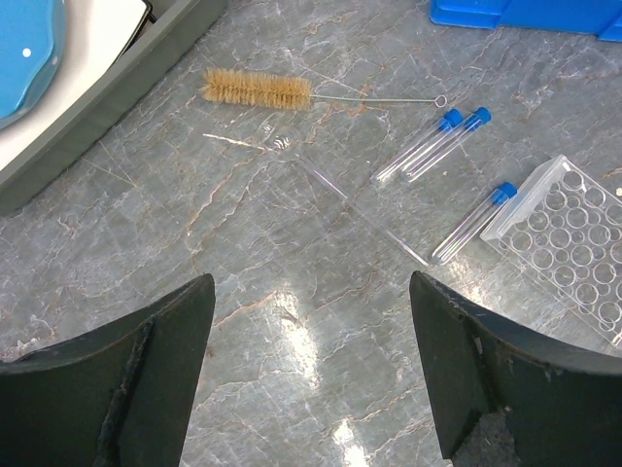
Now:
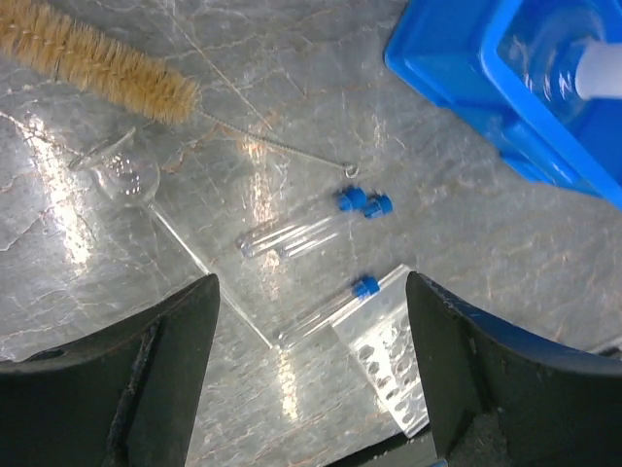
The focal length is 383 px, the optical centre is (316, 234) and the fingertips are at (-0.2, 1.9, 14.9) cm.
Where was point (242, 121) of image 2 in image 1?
[346, 97]
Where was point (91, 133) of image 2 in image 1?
[263, 133]
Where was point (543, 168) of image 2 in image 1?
out of view
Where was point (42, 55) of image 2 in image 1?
[232, 94]
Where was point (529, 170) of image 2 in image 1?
out of view
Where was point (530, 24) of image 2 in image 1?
out of view
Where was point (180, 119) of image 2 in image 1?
[307, 107]
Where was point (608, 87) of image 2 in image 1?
out of view
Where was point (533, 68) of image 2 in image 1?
out of view
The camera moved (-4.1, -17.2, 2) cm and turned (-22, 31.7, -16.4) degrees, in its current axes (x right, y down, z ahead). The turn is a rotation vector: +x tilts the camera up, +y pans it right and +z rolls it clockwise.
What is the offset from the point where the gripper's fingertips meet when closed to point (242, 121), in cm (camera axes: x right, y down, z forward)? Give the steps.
Match in image 1: (346, 97)
Lens distortion: small
Corrected for the turn = (346, 97) rotated by (22, -31.7, 16.4) degrees = (180, -151)
Disparity in y = -151 - 121 = -272 px
Pixels from centre = -151 - 234 = -385 px
Depth = (focal length × move down - pixels from centre × move ahead) / disparity = (383 × (-17.2) - (-385) × 2) / (-272) = (-6587.6 - (-770)) / (-272) = -5817.6 / (-272) = 21.4 cm
Right of the camera = (x - centre x) × depth / focal length = (242 - 316) × 21.4 / 383 = -4.1 cm
Down from the camera = (y - centre y) × depth / focal length = (121 - 234) × 21.4 / 383 = -6.3 cm
From the fingertips = (right, down, depth) - fingertips = (-4.1, -6.3, 21.4) - (-0.2, 1.9, 14.9) = (-3.9, -8.2, 6.5) cm
Between the fingers? no
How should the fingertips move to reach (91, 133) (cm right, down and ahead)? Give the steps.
Match in image 1: (263, 133)
Lens distortion: small
Corrected for the turn = (263, 133) rotated by (22, -31.7, 16.4) degrees = (32, -179)
Disparity in y = -179 - 133 = -312 px
Pixels from centre = -179 - 234 = -413 px
Depth = (focal length × move down - pixels from centre × move ahead) / disparity = (383 × (-17.2) - (-413) × 2) / (-312) = (-6587.6 - (-826)) / (-312) = -5761.6 / (-312) = 18.5 cm
Right of the camera ≈ -11.0 cm
Down from the camera ≈ -5.0 cm
From the fingertips = (right, down, depth) - fingertips = (-11.0, -5.0, 18.5) - (-0.2, 1.9, 14.9) = (-10.8, -6.9, 3.6) cm
Between the fingers? no
